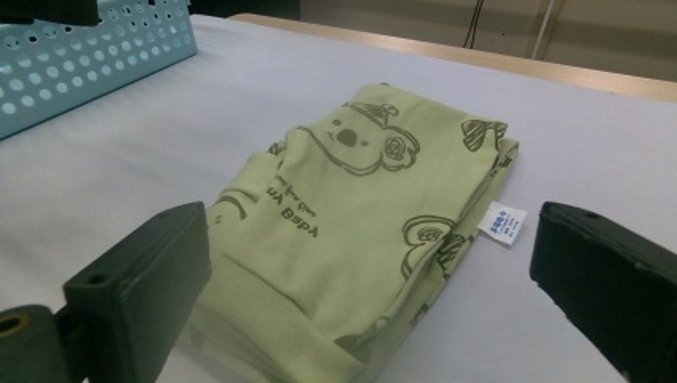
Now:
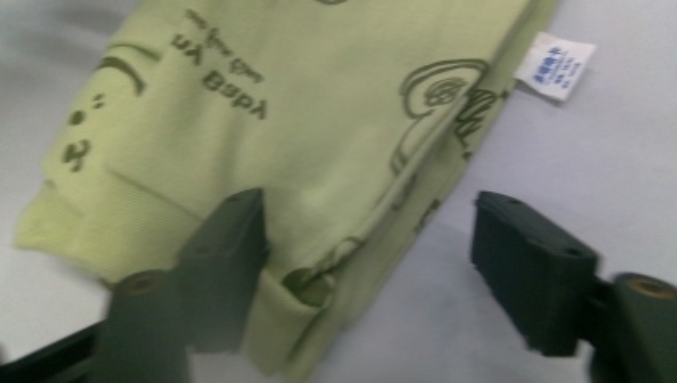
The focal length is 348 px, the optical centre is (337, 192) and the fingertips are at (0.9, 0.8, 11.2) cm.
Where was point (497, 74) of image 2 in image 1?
[464, 226]
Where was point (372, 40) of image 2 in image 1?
[384, 199]
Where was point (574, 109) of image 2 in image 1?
[518, 250]
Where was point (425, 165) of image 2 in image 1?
[420, 277]
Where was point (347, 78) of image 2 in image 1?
[368, 220]
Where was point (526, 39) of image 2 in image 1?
[484, 204]
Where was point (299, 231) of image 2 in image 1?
[346, 308]
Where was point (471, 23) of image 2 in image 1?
[445, 194]
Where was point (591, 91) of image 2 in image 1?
[529, 240]
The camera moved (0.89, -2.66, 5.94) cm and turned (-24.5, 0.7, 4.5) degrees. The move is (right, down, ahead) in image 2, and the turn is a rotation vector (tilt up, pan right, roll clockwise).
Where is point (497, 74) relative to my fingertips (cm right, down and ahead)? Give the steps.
Match in image 1: (464, 226)
Lens distortion: small
Corrected for the turn = (464, 226) rotated by (24.5, -0.7, -4.5) degrees = (463, 62)
Shift in x = 463 - 497 = -34 px
Pixels from centre = 463 - 337 = 126 px
Depth = (focal length * move right - pixels from centre * move ahead) / shift = (348 * 0.89 - 126 * 5.94) / (-34) = (309.72 - 748.44) / (-34) = -438.72 / (-34) = 12.9 cm
Right of the camera = (x - centre x) * depth / focal length = (497 - 337) * 12.9 / 348 = 5.9 cm
Down from the camera = (y - centre y) * depth / focal length = (74 - 192) * 12.9 / 348 = -4.4 cm
From the fingertips = (right, down, depth) - fingertips = (5.9, -4.4, 12.9) - (0.9, 0.8, 11.2) = (5.0, -5.2, 1.7) cm
If I closed now, would that point be between the fingertips? no
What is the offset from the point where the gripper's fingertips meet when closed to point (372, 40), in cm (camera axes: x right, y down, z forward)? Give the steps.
Match in image 1: (384, 199)
Lens distortion: small
Corrected for the turn = (384, 199) rotated by (24.5, -0.7, -4.5) degrees = (378, 38)
Shift in x = 378 - 372 = 6 px, too small to triangulate
Estimated depth ≈ 12.5 cm
Right of the camera = (x - centre x) * depth / focal length = (372 - 337) * 12.5 / 348 = 1.3 cm
Down from the camera = (y - centre y) * depth / focal length = (40 - 192) * 12.5 / 348 = -5.5 cm
From the fingertips = (right, down, depth) - fingertips = (1.3, -5.5, 12.5) - (0.9, 0.8, 11.2) = (0.4, -6.3, 1.3) cm
If I closed now, would that point be between the fingertips? no
